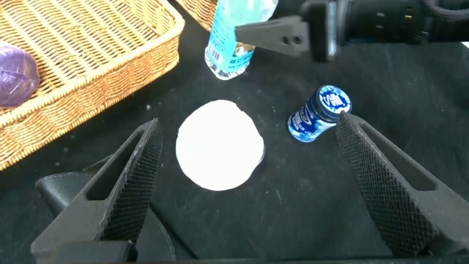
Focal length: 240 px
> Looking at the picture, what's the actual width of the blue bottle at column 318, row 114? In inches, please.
1.7
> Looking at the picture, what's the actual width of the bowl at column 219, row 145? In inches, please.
4.1
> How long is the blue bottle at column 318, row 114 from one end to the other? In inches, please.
3.5
